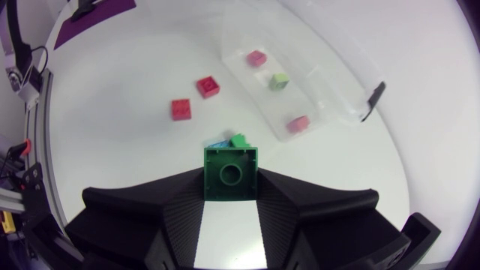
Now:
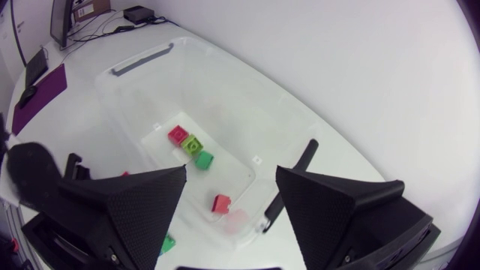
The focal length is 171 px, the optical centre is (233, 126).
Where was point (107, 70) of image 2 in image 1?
out of view
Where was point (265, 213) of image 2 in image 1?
[368, 101]
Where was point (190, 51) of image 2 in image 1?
out of view
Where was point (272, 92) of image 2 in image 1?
[355, 45]
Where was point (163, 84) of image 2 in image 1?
[260, 16]
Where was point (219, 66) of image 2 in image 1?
[316, 16]
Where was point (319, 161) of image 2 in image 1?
[363, 127]
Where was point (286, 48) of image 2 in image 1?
[352, 28]
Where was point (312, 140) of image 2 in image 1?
[382, 81]
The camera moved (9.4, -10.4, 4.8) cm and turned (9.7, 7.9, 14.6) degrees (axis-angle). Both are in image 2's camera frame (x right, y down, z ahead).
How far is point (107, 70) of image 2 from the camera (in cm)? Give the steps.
In image 1: out of view, so can't triangulate
Estimated depth ≈ 19.2 cm
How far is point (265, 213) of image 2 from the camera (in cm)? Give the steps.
In image 1: (368, 101)
Lens distortion: too large to triangulate
Estimated depth ≈ 12.2 cm
